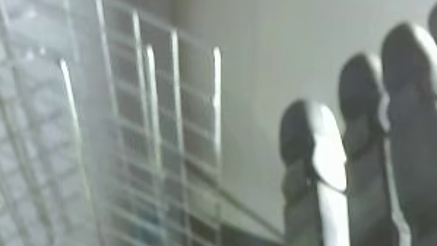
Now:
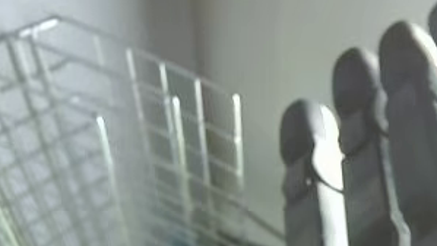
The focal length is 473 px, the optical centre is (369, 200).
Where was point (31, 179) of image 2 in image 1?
out of view
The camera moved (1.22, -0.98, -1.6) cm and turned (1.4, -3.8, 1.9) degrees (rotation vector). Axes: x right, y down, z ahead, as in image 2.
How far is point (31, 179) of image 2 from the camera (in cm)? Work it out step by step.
Same point in image 1: out of view, so can't triangulate
Depth ≈ 34.1 cm
